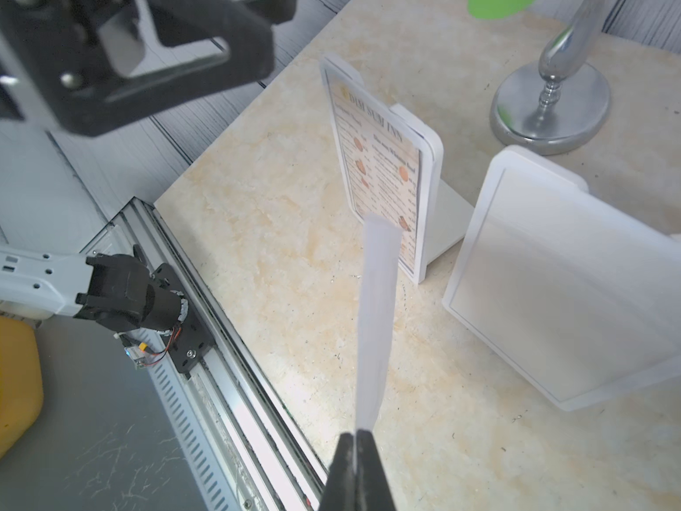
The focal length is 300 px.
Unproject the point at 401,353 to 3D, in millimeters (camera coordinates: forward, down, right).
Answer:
(368, 118, 79)

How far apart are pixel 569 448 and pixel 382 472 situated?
13.05 inches

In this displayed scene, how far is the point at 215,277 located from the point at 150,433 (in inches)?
9.32

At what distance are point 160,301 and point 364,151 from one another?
370 millimetres

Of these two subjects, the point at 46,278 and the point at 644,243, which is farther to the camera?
the point at 46,278

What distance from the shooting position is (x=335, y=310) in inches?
16.62

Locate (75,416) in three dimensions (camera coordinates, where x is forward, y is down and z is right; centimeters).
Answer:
(50.9, 25.2, -44.2)

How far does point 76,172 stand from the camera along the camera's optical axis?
0.571 m

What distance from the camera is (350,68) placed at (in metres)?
0.273

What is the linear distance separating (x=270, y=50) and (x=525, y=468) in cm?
38.8

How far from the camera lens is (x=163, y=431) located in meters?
0.445

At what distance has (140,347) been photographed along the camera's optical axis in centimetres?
50.2

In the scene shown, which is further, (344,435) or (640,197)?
(640,197)

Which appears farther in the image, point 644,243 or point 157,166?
point 157,166

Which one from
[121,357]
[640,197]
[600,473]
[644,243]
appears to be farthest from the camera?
[121,357]

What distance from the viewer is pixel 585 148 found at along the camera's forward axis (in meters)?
0.382

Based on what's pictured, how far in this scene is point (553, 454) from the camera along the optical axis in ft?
0.917

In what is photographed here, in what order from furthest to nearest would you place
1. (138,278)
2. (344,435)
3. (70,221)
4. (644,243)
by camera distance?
1. (70,221)
2. (138,278)
3. (644,243)
4. (344,435)

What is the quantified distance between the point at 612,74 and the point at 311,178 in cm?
46.6

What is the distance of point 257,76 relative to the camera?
0.113 m

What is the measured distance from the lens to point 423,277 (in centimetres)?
38.1

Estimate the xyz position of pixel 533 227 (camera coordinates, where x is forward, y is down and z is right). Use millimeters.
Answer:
(207, -18, 141)

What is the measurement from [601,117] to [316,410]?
0.515 meters
